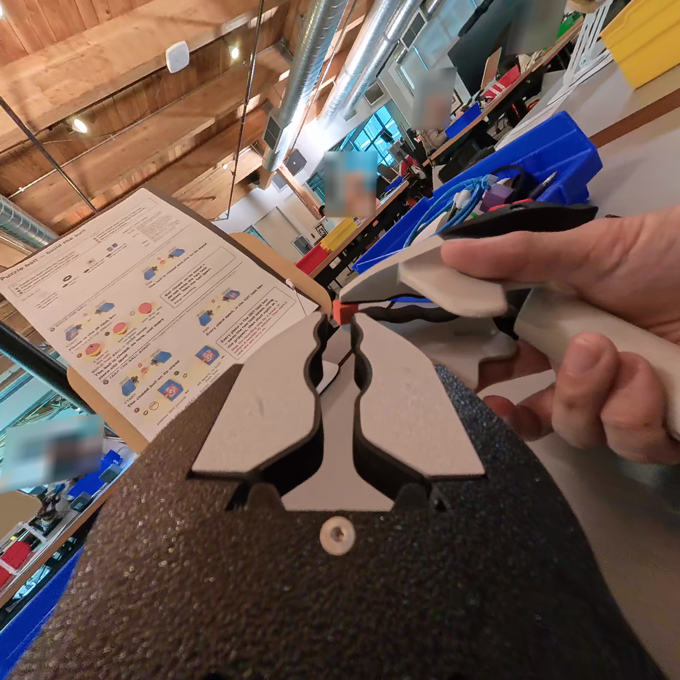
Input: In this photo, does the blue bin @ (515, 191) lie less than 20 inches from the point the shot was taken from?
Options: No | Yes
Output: Yes
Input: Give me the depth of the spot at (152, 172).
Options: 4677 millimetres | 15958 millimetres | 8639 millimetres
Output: 4677 millimetres
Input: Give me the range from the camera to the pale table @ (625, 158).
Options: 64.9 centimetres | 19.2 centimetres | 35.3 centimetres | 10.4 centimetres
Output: 35.3 centimetres
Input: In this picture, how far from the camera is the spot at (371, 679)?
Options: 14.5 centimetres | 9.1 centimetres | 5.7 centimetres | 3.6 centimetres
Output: 3.6 centimetres
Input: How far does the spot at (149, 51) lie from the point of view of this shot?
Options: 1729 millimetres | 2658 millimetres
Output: 2658 millimetres
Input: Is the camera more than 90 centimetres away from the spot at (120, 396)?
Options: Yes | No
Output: No
